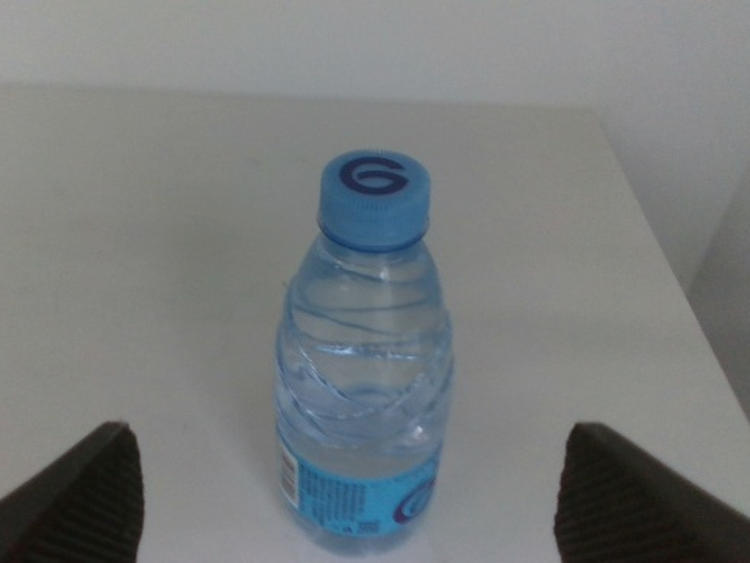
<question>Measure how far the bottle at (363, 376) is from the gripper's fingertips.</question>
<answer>About 100 millimetres</answer>
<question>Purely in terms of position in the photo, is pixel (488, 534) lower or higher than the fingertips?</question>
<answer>Lower</answer>
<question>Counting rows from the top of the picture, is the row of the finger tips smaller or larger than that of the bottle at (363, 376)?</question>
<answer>Larger</answer>
